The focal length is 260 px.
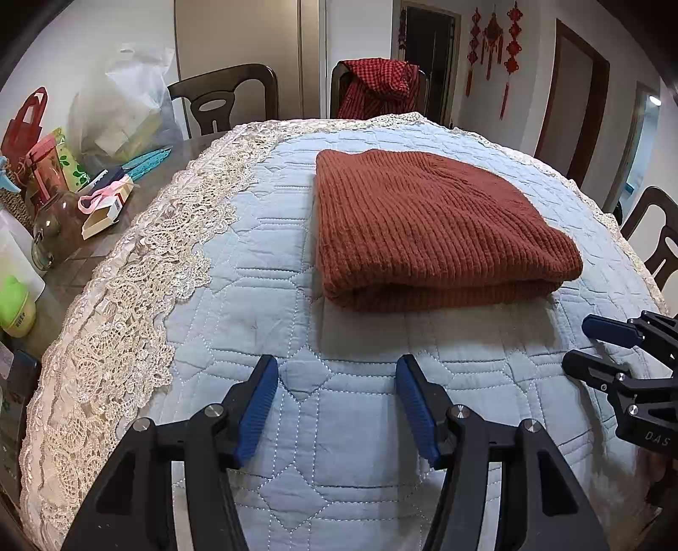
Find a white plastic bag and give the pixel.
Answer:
(126,106)

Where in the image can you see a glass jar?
(55, 229)

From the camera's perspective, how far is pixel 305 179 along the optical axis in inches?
10.06

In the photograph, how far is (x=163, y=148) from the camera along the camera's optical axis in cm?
46.5

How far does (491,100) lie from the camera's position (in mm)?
1765

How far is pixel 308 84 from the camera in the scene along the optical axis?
2.554 feet

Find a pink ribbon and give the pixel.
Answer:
[103,193]

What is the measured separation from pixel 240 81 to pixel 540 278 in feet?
2.65

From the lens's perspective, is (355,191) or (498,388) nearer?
(498,388)

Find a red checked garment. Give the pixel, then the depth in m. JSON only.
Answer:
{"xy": [376, 86], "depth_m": 0.727}

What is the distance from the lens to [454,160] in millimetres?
226

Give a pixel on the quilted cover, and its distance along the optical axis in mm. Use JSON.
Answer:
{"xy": [263, 305], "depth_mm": 146}

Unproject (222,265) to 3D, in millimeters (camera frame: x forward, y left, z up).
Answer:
(168, 78, 18)

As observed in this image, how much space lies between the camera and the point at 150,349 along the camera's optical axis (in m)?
0.12

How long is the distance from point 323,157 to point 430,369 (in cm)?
20.1

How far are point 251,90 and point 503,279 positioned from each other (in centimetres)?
81.8

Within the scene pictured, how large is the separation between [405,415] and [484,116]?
3.12m

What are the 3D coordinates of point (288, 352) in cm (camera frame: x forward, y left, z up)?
(12.8, 2.3, -3.0)

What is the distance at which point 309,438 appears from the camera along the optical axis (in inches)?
3.91

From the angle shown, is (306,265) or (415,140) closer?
(306,265)

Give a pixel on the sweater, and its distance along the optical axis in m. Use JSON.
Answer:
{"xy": [432, 229], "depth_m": 0.127}

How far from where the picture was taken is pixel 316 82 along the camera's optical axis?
0.78 meters

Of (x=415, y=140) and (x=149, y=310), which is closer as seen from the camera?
(x=149, y=310)
